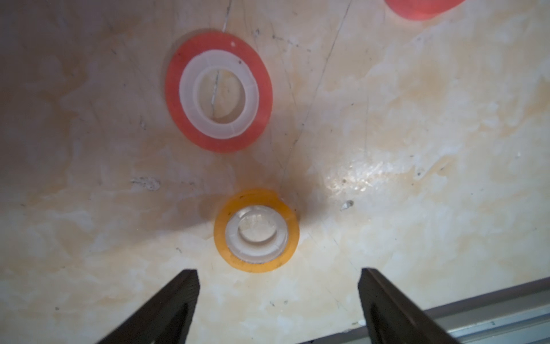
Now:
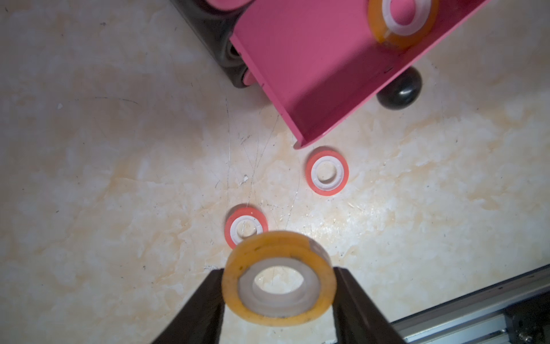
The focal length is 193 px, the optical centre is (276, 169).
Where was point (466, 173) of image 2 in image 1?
out of view
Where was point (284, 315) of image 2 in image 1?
moved
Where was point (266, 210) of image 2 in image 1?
[269, 51]
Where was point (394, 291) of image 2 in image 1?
[495, 248]
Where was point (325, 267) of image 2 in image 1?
moved
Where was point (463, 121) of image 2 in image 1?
out of view
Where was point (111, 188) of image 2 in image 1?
out of view
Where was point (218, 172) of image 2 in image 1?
out of view
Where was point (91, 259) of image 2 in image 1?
out of view
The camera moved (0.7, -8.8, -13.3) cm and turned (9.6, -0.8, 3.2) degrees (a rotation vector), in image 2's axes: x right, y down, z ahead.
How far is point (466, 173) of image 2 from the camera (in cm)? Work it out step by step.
Same point in image 1: out of view, so can't triangulate
Depth ~ 24.8 cm
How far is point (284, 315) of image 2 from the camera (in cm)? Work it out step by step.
Same point in image 1: it moved, so can't triangulate
Depth ~ 9.5 cm
